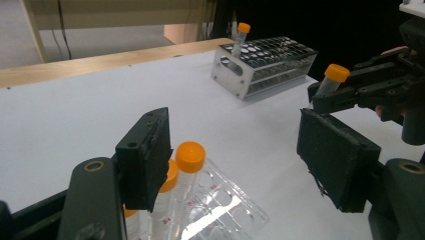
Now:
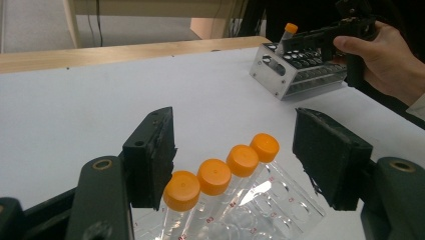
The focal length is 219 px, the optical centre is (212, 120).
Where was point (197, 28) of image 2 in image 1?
[171, 35]
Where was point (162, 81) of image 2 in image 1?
[116, 93]
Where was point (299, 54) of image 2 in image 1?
[256, 53]
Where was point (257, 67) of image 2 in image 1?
[216, 69]
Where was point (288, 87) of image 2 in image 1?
[247, 87]
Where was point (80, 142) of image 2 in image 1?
[16, 168]
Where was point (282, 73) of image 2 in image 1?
[240, 73]
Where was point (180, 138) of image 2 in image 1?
hidden
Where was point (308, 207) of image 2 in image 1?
[252, 214]
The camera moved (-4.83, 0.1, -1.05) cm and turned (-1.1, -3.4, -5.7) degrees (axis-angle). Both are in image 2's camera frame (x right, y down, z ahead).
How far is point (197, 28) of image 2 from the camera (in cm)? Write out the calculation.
In image 1: (171, 35)
Lens distortion: small
Corrected for the turn = (171, 35) rotated by (1.1, 3.4, 5.7) degrees = (193, 28)
Disparity in x = 193 - 197 = -4 px, too small to triangulate
Depth by eye ≈ 231.5 cm
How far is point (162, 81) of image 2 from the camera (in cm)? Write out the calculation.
In image 1: (116, 93)
Lens distortion: small
Corrected for the turn = (116, 93) rotated by (1.1, 3.4, 5.7) degrees = (134, 81)
Disparity in x = 134 - 162 = -28 px
Pixels from centre = 134 - 212 = -78 px
Depth = (focal length · move right - pixels from centre · move ahead) / disparity = (219 · (-4.83) - (-78) · (-1.05)) / (-28) = (-1057.77 - 81.9) / (-28) = -1139.67 / (-28) = 40.7 cm
